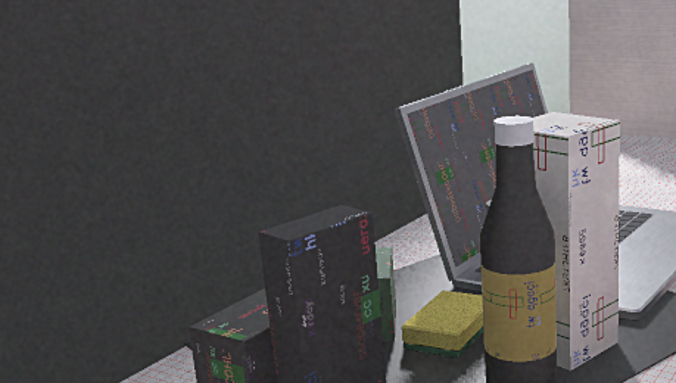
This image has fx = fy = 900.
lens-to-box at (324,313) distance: 71.1 cm
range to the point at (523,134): 67.1 cm
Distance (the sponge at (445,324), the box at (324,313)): 15.9 cm
